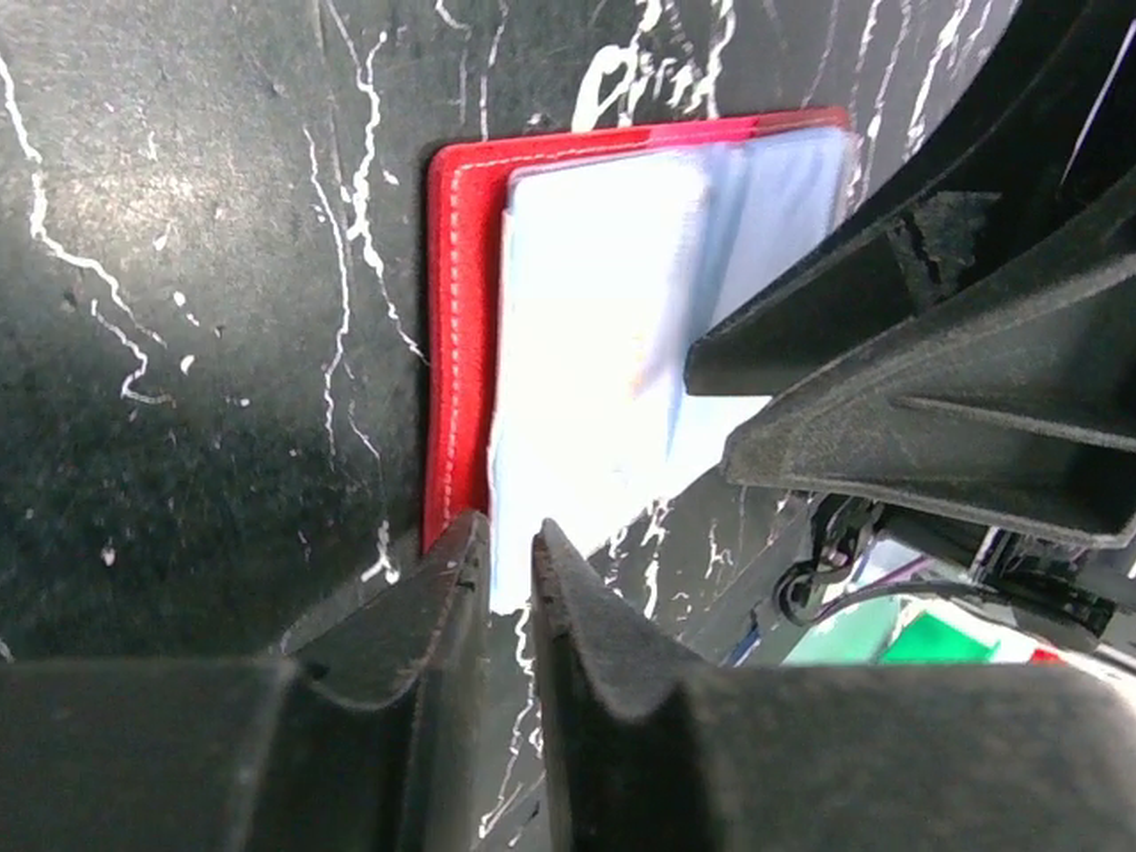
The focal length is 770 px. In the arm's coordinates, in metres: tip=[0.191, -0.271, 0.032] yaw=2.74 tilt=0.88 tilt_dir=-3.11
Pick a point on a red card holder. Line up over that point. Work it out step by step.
Red card holder: pixel (473, 167)
Where the gripper would land: (479, 508)
Error right in the picture ≈ 0.005 m
Error up in the picture ≈ 0.064 m
Picture right, in the arm's axes = (cos(yaw), sin(yaw)) = (cos(2.74), sin(2.74)) = (-0.920, 0.391)
Picture up, in the arm's axes = (-sin(yaw), cos(yaw)) = (-0.391, -0.920)
Move = error right × picture right + error up × picture up = 0.005 × (-0.920, 0.391) + 0.064 × (-0.391, -0.920) = (-0.030, -0.057) m
Target = tip + move = (0.191, -0.271) + (-0.030, -0.057) = (0.161, -0.328) m
Distance to move = √((-0.030)² + (-0.057)²) = 0.064 m
Lined up before moving (within 0.02 m)? 0.064 ≥ 0.02, so no
